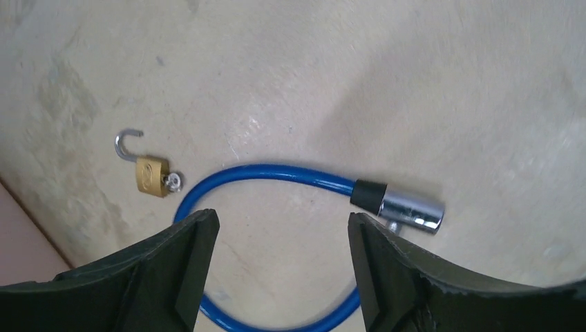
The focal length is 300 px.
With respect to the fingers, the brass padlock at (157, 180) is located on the left.
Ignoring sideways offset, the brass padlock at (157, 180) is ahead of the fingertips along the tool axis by 10 centimetres.
